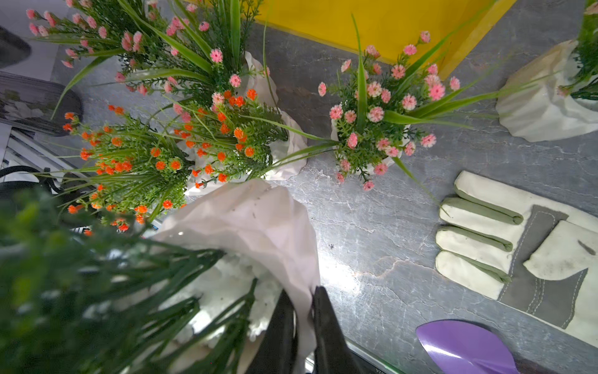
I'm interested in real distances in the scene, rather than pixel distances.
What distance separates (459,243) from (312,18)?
1.188ft

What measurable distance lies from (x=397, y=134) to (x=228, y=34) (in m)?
0.201

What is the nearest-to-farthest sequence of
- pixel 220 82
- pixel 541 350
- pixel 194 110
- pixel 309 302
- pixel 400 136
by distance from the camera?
pixel 309 302 < pixel 400 136 < pixel 194 110 < pixel 220 82 < pixel 541 350

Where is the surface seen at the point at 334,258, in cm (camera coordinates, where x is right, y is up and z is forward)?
(5.1, -10.9, 31.8)

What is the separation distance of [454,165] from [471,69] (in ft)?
0.397

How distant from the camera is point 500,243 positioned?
0.857ft

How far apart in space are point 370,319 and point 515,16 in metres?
0.424

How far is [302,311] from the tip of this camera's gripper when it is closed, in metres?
0.014

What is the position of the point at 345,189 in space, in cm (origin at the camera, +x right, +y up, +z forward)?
(6.8, -1.0, 31.5)

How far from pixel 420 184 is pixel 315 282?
25.6cm

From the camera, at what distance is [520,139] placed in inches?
10.44

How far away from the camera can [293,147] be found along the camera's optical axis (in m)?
0.254

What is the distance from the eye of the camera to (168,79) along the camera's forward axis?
0.199 metres

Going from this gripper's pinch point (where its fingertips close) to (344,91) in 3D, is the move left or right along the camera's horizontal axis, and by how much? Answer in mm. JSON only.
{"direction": "right", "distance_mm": 40}

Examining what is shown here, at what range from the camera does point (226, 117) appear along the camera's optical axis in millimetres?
184

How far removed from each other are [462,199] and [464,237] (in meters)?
0.044

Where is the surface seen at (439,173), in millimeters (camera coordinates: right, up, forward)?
(190, 10, 286)

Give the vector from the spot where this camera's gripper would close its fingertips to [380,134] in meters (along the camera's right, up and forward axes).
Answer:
(0.066, 0.088, 0.081)

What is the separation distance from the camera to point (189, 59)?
0.693 feet

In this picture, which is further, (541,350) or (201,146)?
(541,350)

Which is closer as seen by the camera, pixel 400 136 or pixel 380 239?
pixel 400 136

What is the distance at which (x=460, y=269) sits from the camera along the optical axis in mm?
272

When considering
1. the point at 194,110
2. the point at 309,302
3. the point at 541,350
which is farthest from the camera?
the point at 541,350

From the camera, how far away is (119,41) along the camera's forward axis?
0.809 feet

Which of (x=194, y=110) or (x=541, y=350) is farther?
(x=541, y=350)

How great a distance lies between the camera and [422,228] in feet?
0.954

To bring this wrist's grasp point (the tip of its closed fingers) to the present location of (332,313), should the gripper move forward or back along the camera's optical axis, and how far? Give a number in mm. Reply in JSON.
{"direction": "back", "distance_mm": 17}
